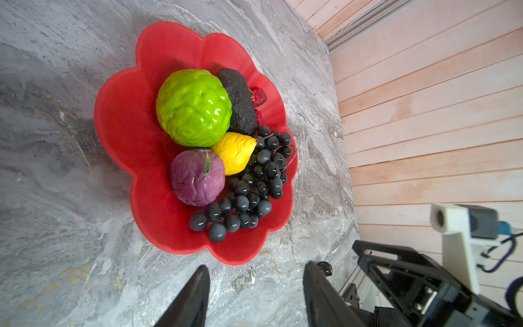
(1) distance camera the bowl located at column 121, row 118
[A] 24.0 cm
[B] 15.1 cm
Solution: [B]
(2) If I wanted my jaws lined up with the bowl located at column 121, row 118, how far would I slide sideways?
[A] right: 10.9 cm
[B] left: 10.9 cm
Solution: [B]
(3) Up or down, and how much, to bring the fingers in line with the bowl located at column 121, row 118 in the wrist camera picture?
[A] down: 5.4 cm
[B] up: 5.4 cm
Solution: [B]
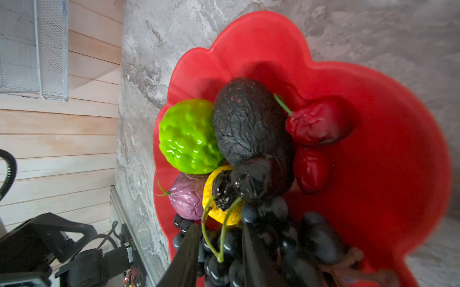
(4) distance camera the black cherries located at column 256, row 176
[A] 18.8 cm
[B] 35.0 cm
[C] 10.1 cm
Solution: [C]
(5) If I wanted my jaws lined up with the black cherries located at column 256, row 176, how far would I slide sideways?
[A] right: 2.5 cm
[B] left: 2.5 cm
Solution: [A]
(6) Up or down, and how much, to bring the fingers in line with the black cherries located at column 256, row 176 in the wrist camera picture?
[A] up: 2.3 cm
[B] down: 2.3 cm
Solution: [A]
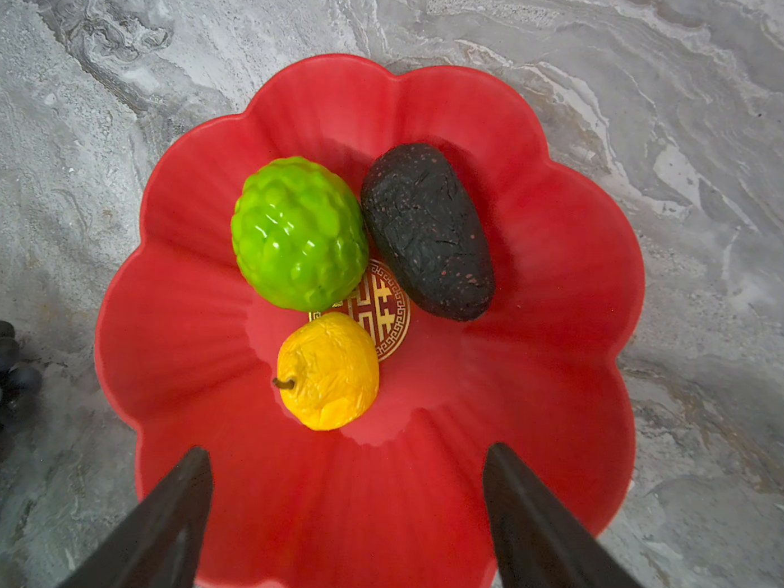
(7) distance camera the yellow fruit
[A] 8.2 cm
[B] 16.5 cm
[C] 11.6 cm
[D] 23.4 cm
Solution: [B]
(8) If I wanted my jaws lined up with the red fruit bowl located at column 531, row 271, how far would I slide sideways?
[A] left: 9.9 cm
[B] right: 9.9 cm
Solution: [B]
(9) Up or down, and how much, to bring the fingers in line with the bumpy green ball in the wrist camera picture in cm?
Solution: Up: 1.8 cm
